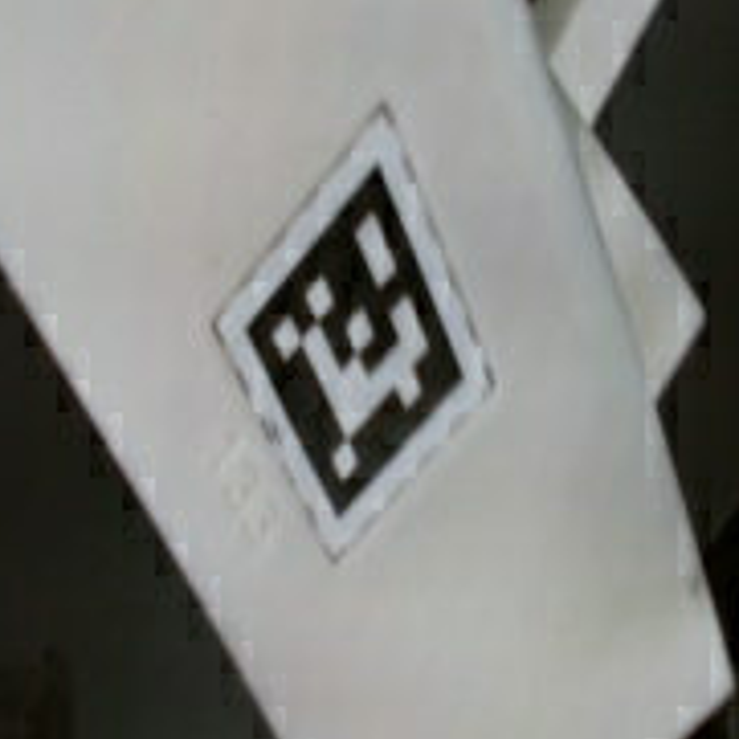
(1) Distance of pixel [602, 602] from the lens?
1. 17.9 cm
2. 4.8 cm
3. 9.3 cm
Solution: 3. 9.3 cm
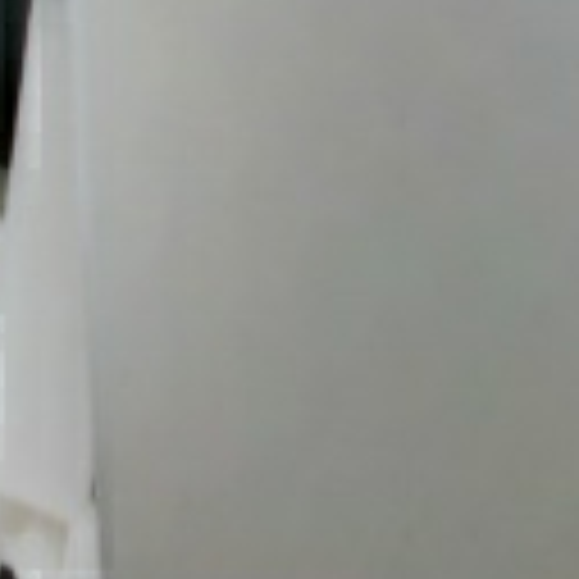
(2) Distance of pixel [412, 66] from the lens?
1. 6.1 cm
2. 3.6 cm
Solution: 1. 6.1 cm
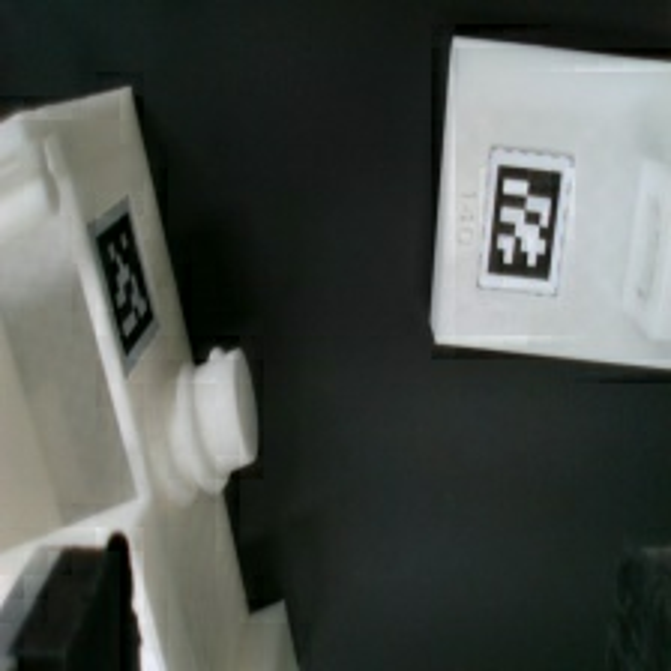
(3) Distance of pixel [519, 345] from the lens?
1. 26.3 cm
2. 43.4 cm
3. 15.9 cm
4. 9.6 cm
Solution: 3. 15.9 cm
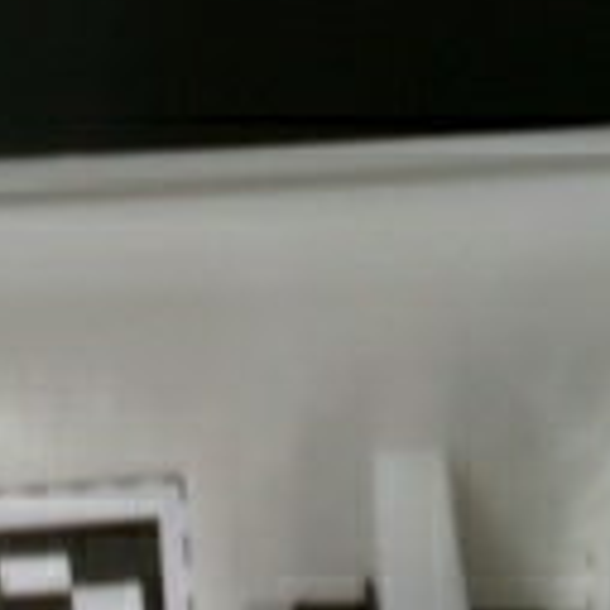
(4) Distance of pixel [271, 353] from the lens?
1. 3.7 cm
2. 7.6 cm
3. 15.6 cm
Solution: 2. 7.6 cm
